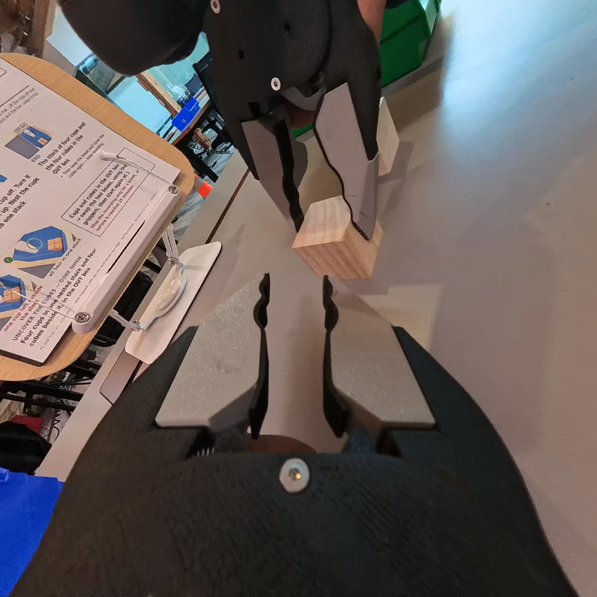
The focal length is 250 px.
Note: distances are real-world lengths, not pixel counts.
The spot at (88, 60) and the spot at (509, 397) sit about 7.45 m from each other.
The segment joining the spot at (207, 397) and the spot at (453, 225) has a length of 0.20 m.
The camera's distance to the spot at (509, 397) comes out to 0.13 m.
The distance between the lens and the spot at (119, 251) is 0.30 m.
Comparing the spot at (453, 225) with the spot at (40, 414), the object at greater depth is the spot at (40, 414).
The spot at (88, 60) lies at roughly 4.63 m from the camera.
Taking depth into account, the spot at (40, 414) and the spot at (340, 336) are 4.47 m apart.
